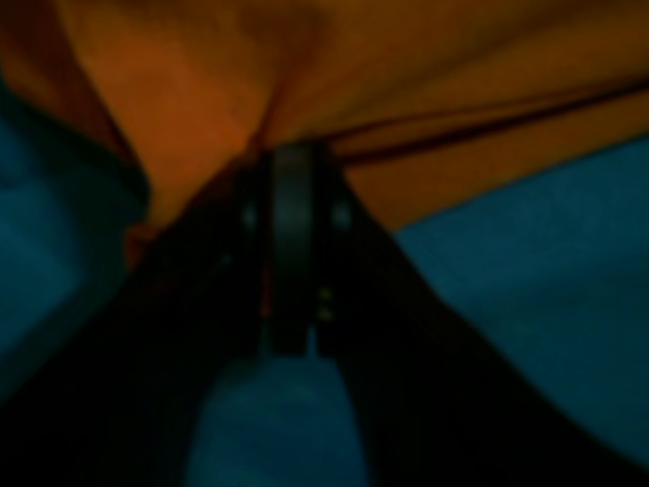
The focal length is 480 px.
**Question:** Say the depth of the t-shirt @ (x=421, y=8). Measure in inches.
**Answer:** The depth is 3.6 inches.

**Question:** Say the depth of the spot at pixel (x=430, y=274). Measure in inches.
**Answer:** The depth is 4.5 inches.

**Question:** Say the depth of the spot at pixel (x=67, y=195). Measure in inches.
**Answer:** The depth is 4.6 inches.

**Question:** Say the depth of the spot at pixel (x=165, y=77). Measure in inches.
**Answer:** The depth is 3.8 inches.

